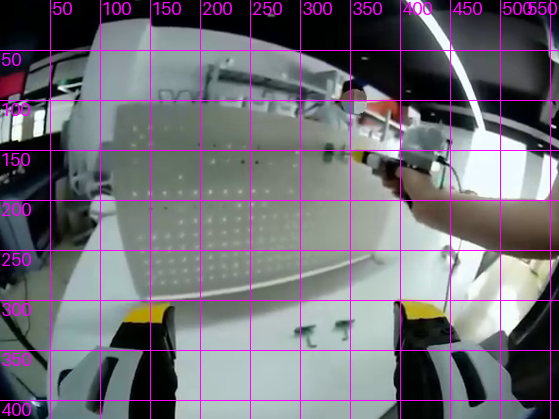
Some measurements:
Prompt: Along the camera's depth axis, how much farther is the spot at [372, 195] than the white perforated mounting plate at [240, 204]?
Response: 17.1 cm.

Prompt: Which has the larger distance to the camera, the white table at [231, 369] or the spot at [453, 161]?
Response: The spot at [453, 161].

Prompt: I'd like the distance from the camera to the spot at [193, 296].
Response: 38.7 cm.

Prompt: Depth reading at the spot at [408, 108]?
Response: 377.4 cm.

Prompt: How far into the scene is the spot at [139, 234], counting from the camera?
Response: 29.4 cm.

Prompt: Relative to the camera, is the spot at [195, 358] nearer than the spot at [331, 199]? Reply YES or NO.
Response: YES.

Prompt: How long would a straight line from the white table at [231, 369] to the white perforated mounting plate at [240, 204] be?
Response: 28.9 cm.

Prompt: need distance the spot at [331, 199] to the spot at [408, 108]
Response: 499.8 cm.

